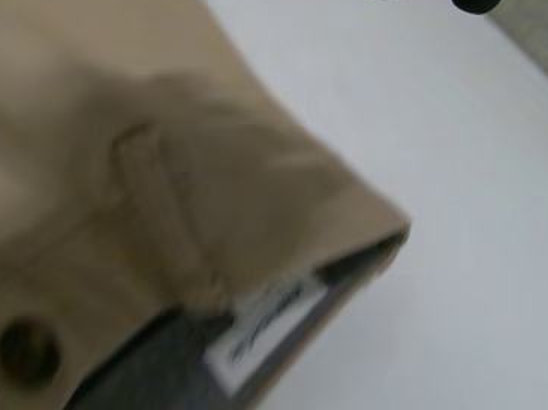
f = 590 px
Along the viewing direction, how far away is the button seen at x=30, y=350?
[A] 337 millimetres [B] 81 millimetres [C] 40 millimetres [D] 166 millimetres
D
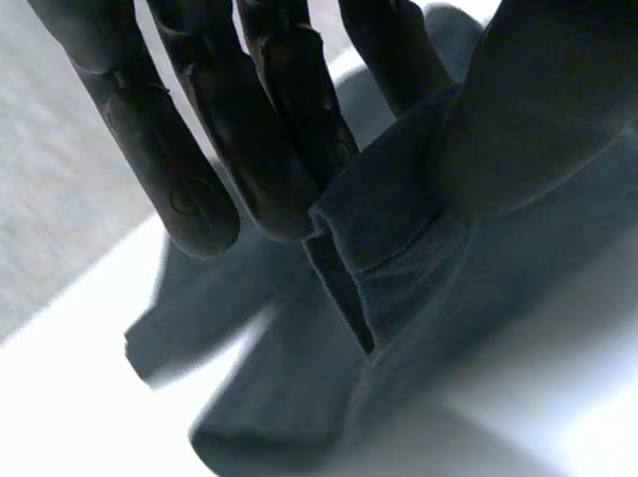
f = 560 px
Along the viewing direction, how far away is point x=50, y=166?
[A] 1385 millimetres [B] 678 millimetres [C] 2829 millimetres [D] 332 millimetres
B
